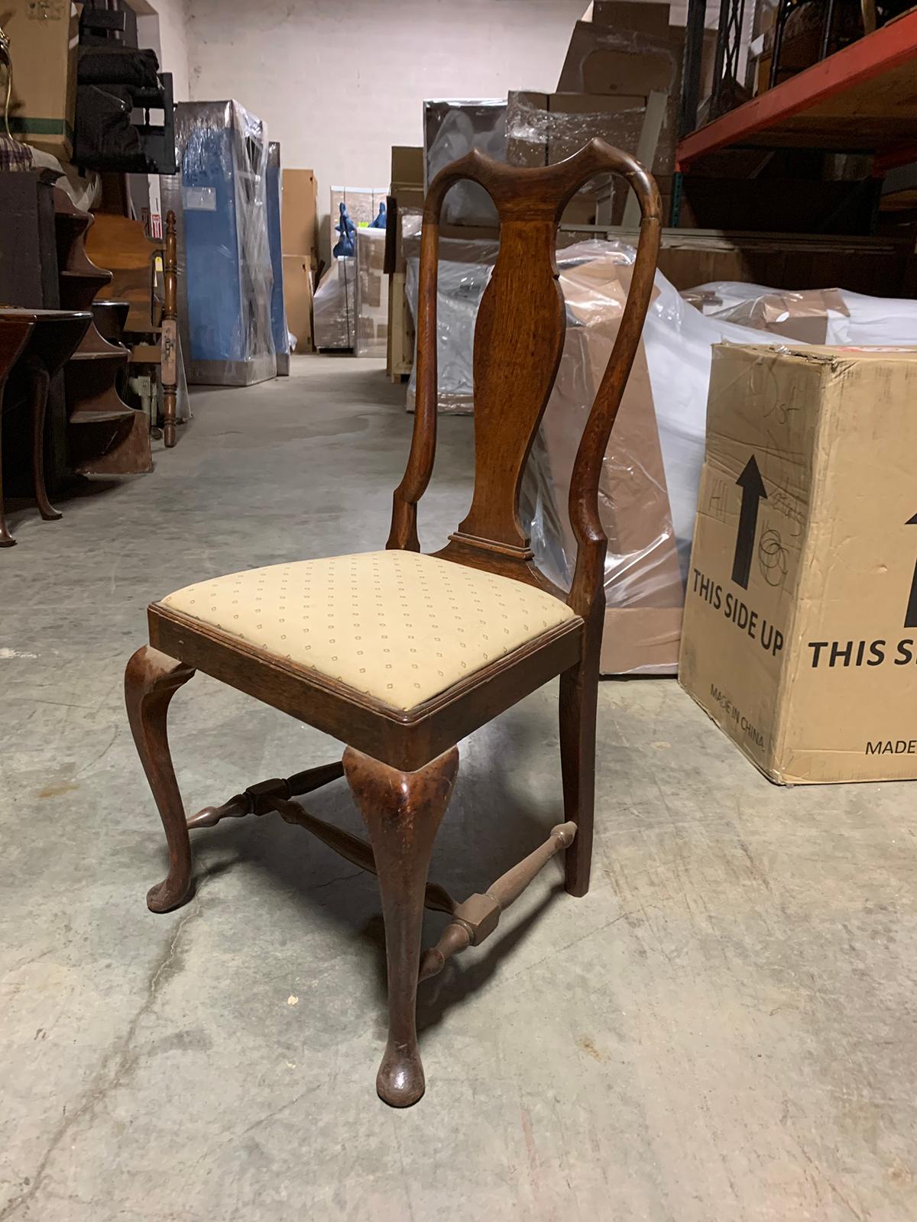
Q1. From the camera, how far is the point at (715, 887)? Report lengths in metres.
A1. 1.55 meters

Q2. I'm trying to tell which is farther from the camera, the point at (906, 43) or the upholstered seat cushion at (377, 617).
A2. the point at (906, 43)

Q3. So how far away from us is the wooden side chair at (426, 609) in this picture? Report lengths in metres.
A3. 1.40 meters

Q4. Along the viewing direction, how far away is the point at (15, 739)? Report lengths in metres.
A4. 1.74 meters

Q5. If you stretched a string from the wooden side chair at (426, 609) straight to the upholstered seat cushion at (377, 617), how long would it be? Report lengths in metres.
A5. 0.06 meters

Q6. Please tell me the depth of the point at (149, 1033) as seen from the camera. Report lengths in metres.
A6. 1.40 meters

